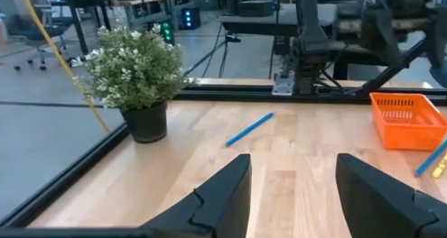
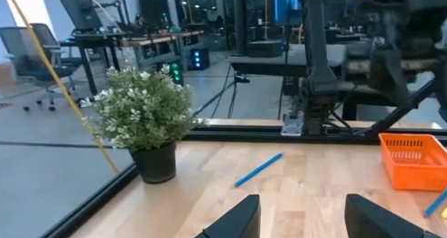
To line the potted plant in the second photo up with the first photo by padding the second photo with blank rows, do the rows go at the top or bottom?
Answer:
bottom
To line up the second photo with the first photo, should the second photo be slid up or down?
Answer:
up
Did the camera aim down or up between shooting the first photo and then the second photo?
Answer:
up
